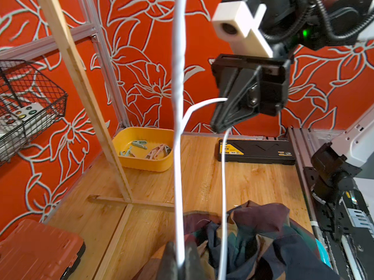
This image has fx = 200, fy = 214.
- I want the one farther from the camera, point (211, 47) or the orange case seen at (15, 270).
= point (211, 47)
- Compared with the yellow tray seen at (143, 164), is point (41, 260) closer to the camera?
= yep
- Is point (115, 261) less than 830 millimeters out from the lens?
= yep
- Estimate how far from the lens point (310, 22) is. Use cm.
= 27.1
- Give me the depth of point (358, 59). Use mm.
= 611
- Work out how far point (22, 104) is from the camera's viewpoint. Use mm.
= 481
